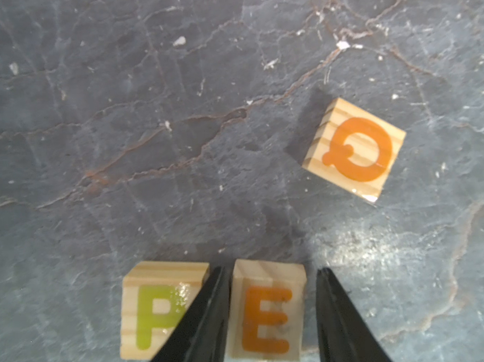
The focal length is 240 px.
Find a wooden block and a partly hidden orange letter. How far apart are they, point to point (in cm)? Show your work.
Wooden block: pixel (268, 285), depth ≈ 9.4 cm
Partly hidden orange letter: pixel (256, 317), depth ≈ 9.3 cm
Offset in the image plane ≈ 1.2 cm
Depth offset = 9.4 − 9.3 = 0.1 cm
Distance = √(offset in the image plane² + depth offset²) = √(1.2² + 0.1²) = 1.2 cm
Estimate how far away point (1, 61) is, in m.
0.102
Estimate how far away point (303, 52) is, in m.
0.106
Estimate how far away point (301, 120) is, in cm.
10.7
